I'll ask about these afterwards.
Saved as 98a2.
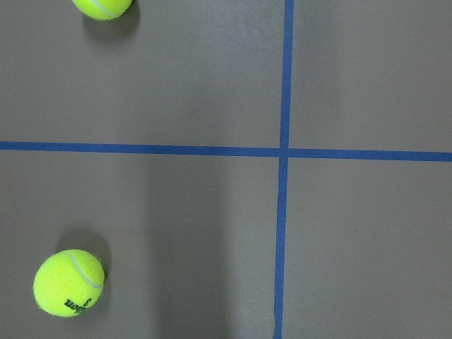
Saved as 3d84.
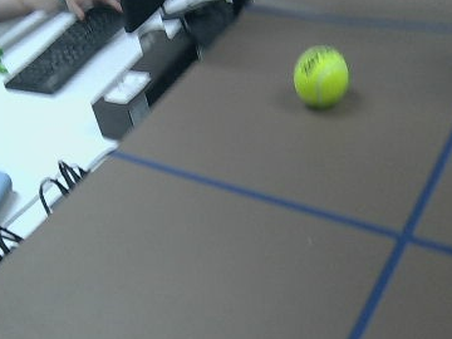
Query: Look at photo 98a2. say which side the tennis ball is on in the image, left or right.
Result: left
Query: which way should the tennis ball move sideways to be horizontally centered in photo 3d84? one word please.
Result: left
